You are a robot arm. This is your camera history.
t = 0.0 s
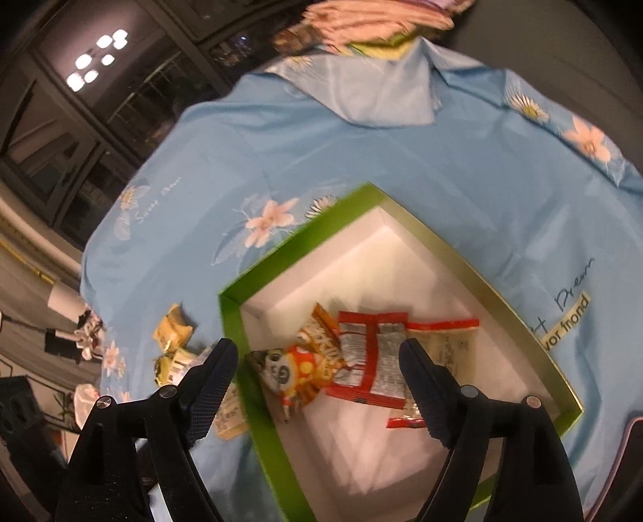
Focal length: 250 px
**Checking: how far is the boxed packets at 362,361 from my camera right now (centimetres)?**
18.1 cm

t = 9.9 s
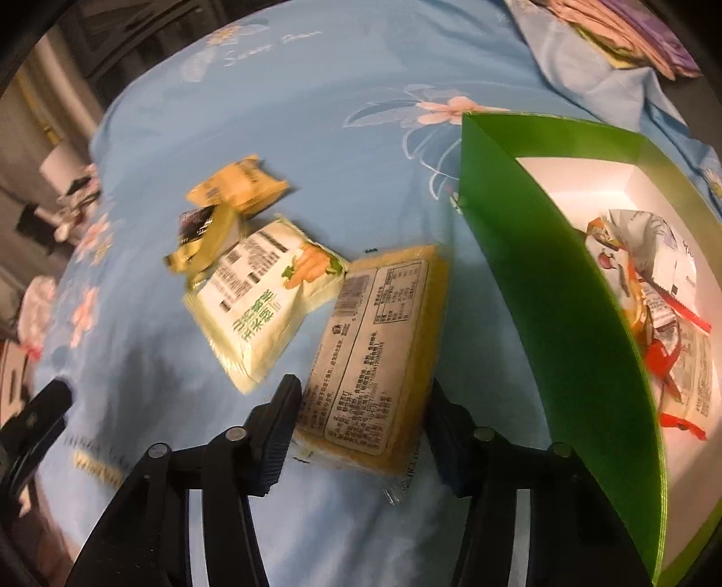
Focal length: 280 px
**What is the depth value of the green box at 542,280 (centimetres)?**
9.8 cm

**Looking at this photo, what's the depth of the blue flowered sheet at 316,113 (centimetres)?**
29.5 cm

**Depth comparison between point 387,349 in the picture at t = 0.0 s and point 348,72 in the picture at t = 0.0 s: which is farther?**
point 348,72 in the picture at t = 0.0 s

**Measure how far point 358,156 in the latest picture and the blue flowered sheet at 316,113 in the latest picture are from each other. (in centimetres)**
14.8 cm

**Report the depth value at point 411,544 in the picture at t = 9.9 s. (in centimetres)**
9.1 cm

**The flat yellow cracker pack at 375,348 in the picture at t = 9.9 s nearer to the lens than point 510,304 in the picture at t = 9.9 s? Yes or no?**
yes

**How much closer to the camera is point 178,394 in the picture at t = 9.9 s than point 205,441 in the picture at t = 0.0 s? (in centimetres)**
9.8 cm

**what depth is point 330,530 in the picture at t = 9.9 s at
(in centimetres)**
10.1 cm

